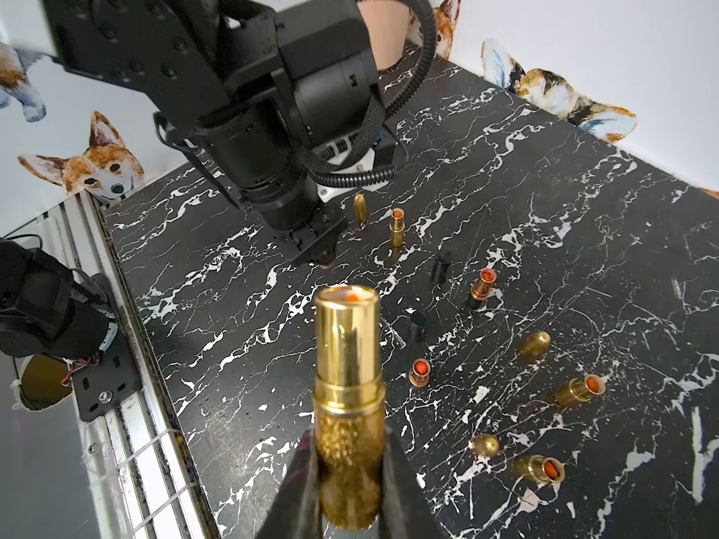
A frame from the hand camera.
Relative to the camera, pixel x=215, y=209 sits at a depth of 50 centimetres.
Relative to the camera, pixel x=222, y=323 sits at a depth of 40 centimetres.
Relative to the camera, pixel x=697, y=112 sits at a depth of 41 centimetres.
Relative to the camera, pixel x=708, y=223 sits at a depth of 39 centimetres.
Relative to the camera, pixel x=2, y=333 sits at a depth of 28 centimetres.
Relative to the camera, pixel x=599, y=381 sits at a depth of 27 centimetres.
